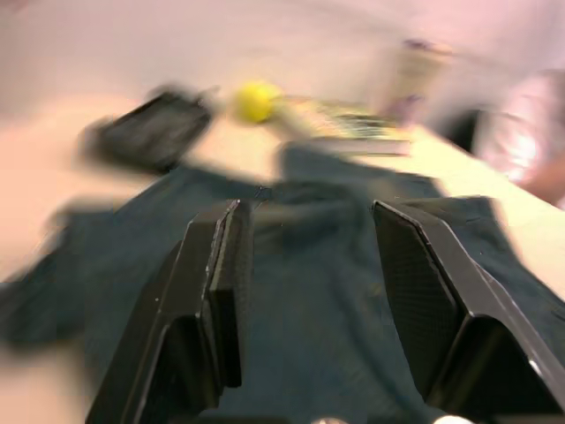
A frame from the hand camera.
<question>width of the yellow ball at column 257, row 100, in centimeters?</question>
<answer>6.8 centimeters.</answer>
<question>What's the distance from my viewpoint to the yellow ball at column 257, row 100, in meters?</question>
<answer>0.564 meters.</answer>
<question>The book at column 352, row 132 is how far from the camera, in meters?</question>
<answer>0.585 meters.</answer>
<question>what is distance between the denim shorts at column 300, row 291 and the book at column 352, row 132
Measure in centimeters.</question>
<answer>37.9 centimeters.</answer>
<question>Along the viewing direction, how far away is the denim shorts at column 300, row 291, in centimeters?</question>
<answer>27.8 centimeters.</answer>
